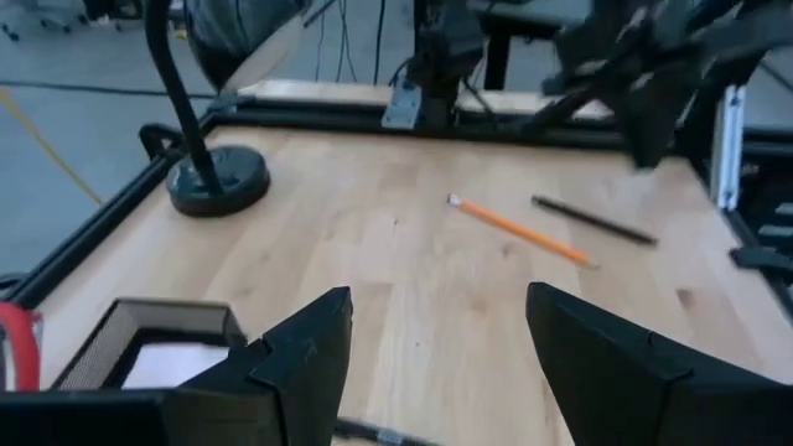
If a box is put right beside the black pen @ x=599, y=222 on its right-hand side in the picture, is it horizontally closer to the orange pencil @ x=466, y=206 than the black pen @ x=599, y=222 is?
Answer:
no
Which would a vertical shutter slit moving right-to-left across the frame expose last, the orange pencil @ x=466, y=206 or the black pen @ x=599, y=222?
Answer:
the orange pencil
